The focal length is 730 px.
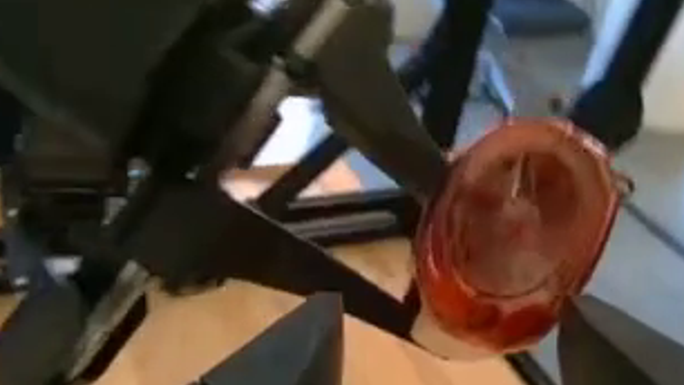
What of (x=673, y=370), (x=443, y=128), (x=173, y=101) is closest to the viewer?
(x=673, y=370)

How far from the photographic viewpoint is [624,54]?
0.795m

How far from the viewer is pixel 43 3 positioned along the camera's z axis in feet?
0.508

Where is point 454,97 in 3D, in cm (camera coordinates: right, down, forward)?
(11.8, -9.8, 75.1)

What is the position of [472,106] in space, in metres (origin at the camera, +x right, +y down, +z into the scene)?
(0.587, -0.383, 3.224)

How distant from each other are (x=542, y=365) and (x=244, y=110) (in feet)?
1.826

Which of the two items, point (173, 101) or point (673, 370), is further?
point (173, 101)

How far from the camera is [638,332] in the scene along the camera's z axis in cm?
8.8

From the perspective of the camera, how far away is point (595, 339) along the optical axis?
0.088m

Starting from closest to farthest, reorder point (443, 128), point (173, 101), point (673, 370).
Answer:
point (673, 370), point (173, 101), point (443, 128)

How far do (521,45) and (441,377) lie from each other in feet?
9.327

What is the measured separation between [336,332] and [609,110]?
0.803 metres

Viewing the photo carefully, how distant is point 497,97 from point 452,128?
2.467 meters

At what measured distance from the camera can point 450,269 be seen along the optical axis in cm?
16.0

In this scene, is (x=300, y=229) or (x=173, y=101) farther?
(x=300, y=229)

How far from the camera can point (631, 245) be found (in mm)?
2422

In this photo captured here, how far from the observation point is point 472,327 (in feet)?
0.519

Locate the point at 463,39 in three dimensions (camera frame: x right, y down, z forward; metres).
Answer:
(0.122, -0.152, 0.719)

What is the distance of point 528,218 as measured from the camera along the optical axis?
15.3 cm

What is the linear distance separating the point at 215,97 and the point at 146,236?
0.137 feet

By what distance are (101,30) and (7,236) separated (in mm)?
620

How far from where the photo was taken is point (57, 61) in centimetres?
16.0
